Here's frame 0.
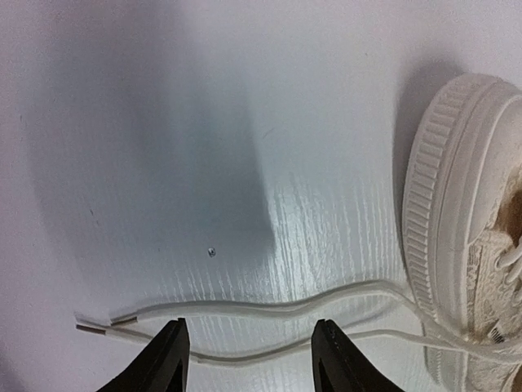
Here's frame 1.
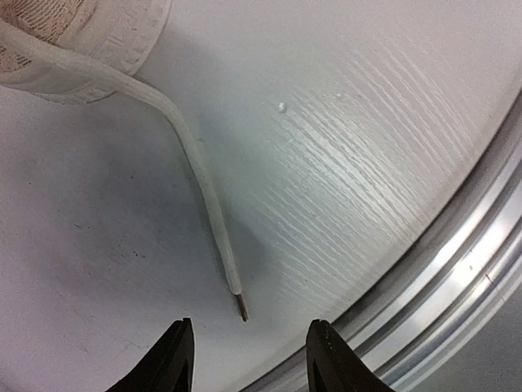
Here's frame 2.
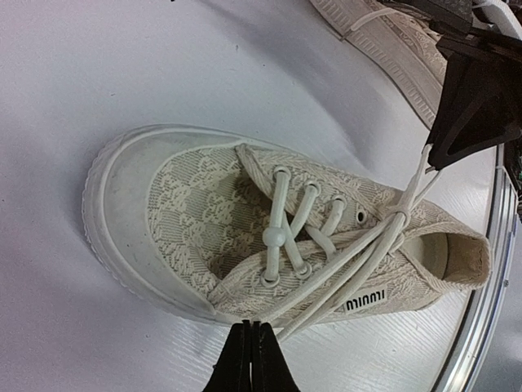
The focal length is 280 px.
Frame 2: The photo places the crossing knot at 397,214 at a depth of five inches.
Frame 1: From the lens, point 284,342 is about six inches away.
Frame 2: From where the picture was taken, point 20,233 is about five inches away.
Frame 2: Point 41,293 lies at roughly five inches from the camera.
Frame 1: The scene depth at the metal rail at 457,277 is five inches.
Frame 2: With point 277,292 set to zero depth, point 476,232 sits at one inch.
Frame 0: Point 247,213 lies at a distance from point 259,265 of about one inch.
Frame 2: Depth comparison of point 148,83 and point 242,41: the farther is point 242,41.
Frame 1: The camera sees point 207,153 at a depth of four inches.
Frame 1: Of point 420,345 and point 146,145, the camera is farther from point 420,345.
